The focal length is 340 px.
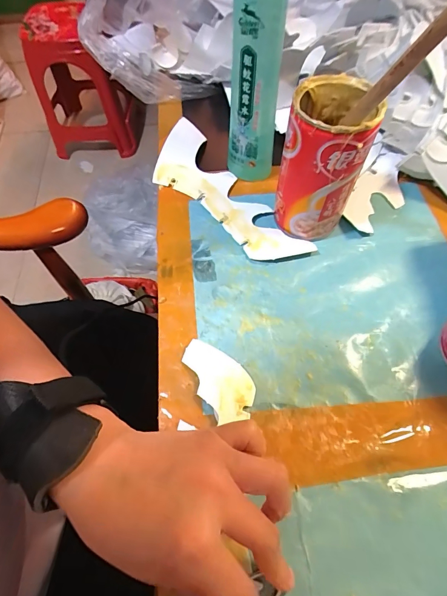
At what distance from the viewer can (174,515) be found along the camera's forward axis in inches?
6.58

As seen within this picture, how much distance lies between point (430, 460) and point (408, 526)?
46mm

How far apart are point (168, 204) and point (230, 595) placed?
31.7cm

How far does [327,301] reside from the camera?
299 millimetres

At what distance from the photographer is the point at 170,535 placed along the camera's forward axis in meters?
0.16

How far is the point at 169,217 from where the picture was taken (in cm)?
35.1

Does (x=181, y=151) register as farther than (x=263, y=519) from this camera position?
Yes

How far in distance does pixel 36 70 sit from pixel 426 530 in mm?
1436

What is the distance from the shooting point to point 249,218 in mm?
339

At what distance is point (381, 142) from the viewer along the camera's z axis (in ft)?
1.17

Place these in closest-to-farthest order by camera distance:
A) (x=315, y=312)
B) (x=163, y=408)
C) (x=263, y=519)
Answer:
(x=263, y=519), (x=163, y=408), (x=315, y=312)

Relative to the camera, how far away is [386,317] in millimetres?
288

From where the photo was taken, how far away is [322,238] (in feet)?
1.09

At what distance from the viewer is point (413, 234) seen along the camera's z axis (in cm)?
32.8

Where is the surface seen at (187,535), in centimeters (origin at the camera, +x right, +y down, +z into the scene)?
(-1.7, 11.0, 16.0)

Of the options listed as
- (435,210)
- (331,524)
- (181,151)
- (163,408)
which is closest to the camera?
(331,524)

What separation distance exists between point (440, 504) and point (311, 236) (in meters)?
0.23

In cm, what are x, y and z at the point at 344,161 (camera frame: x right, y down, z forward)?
(8.6, -9.7, 24.5)

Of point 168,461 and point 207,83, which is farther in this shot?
point 207,83

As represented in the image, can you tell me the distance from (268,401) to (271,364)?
0.095ft

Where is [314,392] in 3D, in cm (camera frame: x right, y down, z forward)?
(6.9, 7.2, 26.4)

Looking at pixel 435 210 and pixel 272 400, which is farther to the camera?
pixel 435 210
